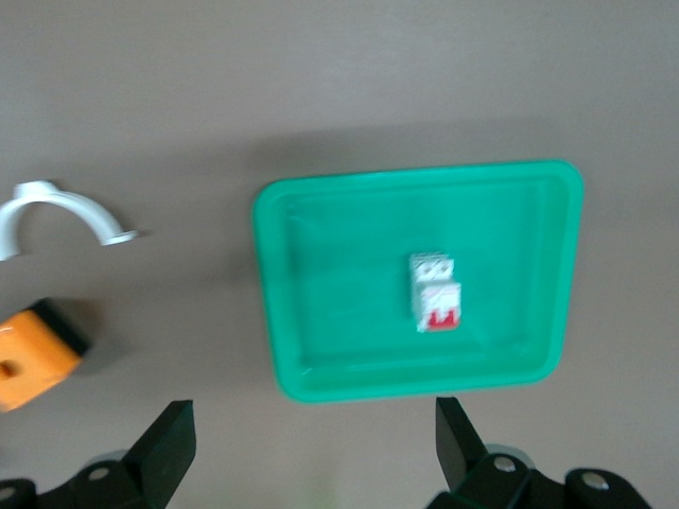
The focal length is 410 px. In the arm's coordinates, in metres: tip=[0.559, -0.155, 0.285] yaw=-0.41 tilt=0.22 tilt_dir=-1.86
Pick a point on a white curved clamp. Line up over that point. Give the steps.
White curved clamp: at (40, 191)
Going straight down, the gripper lands at: (321, 224)
Error right in the picture: about -0.274 m
Error up in the picture: about 0.042 m
Picture right, in the arm's axes = (cos(yaw), sin(yaw)) = (cos(-0.41), sin(-0.41)) = (0.917, -0.399)
Picture up, in the arm's axes = (-sin(yaw), cos(yaw)) = (0.399, 0.917)
Move = error right * picture right + error up * picture up = -0.274 * (0.917, -0.399) + 0.042 * (0.399, 0.917) = (-0.235, 0.148) m
Target = tip + move = (0.559, -0.155) + (-0.235, 0.148) = (0.324, -0.007) m
Length of the move = sqrt((-0.235)^2 + 0.148^2) = 0.278 m
Lined up to begin with (within 0.02 m)? 0.278 >= 0.02, so no
